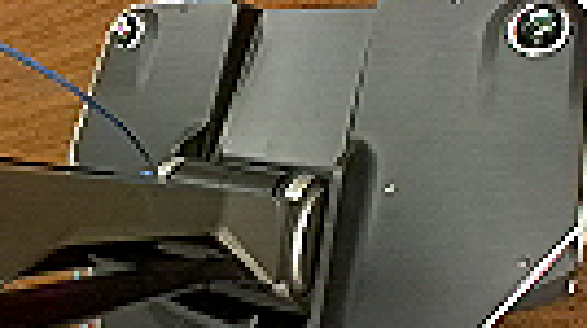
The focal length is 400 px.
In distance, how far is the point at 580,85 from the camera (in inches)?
14.58

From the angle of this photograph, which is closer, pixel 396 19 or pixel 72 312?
pixel 72 312

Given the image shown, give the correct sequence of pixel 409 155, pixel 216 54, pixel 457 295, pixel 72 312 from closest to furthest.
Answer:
pixel 72 312 → pixel 457 295 → pixel 409 155 → pixel 216 54

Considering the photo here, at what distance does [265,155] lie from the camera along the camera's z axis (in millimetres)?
503

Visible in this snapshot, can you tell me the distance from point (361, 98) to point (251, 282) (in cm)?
23.8

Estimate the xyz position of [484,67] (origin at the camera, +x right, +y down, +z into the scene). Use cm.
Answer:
(20.1, -10.2, 40.8)

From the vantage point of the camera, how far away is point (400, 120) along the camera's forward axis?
16.80 inches

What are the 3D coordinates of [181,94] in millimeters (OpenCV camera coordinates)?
(-152, -96, 554)

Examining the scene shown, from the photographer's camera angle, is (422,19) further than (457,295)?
Yes

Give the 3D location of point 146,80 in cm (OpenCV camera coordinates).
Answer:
(-20.9, -11.9, 58.4)

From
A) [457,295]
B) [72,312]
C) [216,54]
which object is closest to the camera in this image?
[72,312]

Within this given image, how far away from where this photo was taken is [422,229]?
15.44 inches

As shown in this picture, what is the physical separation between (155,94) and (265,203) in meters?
0.329

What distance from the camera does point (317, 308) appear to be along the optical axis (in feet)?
1.246

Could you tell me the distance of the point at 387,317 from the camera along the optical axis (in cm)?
38.3

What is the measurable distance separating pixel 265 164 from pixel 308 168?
6.0 cm

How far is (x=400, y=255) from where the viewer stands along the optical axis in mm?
392

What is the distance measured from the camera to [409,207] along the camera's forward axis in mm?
401

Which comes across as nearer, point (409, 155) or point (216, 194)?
point (216, 194)

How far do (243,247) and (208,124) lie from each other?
26.3 centimetres

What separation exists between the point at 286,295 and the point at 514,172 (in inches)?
9.99

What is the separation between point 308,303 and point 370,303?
62mm

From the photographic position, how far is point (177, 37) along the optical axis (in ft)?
1.904
